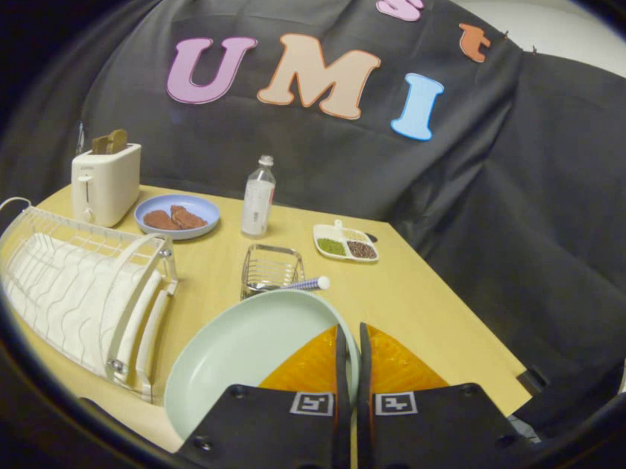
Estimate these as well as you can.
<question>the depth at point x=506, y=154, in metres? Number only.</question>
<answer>0.744</answer>
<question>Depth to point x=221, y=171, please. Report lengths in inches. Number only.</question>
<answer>30.5</answer>
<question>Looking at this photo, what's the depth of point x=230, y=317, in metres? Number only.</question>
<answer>0.213</answer>
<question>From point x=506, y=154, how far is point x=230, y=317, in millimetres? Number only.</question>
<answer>1145</answer>
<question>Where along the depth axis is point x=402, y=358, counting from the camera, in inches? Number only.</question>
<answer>3.7</answer>
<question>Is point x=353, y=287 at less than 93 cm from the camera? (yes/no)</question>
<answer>yes</answer>
